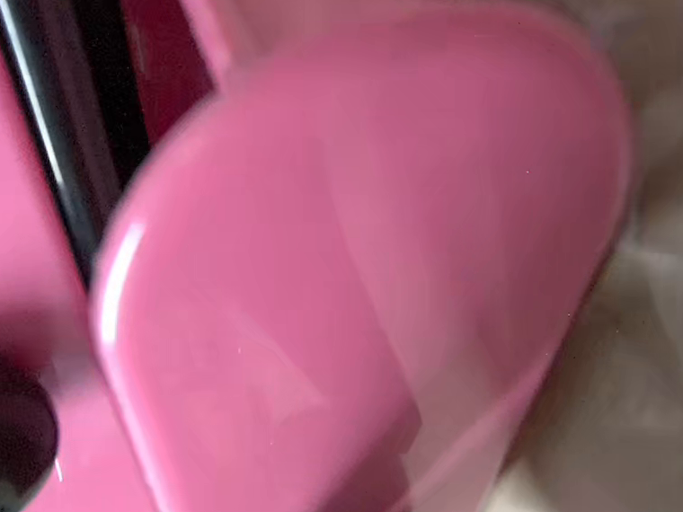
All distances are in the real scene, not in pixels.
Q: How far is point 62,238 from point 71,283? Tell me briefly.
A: Roughly 1cm.
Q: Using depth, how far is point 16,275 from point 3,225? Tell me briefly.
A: Around 1cm.
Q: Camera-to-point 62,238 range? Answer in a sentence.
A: The depth is 12cm.
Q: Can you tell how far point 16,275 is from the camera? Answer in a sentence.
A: It's about 12cm away.
